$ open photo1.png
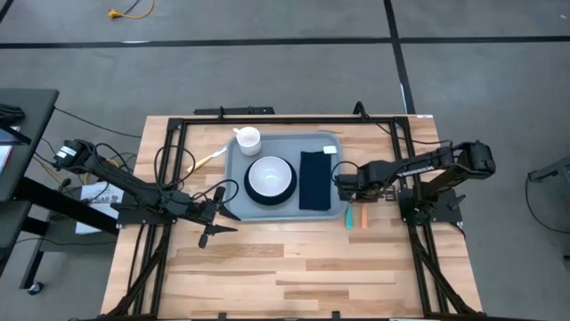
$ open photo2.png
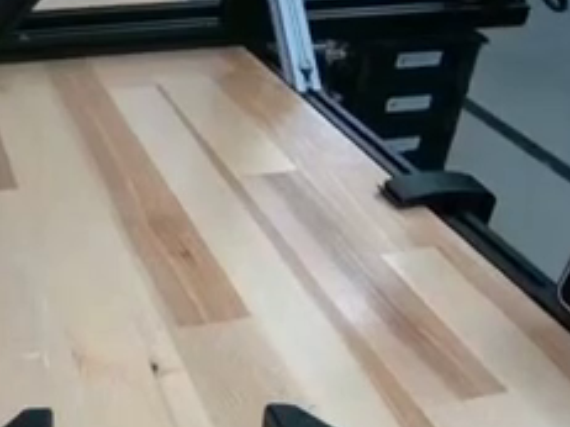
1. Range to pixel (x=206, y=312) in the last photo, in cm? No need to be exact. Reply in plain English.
Looks like 39 cm.
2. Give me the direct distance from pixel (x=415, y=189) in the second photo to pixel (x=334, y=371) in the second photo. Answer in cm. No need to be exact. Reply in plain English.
It comes to 18 cm.
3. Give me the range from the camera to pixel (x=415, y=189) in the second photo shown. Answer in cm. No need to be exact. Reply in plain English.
That's 51 cm.
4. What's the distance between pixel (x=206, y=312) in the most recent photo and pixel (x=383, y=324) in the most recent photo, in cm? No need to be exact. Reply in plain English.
~8 cm
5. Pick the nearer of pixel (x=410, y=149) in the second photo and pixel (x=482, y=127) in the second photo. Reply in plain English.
That would be pixel (x=410, y=149) in the second photo.
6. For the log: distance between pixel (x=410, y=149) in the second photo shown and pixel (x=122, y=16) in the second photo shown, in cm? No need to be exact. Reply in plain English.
About 33 cm apart.
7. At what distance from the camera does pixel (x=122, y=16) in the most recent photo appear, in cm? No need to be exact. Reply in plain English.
Around 72 cm.
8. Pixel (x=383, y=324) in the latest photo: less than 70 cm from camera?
Yep.
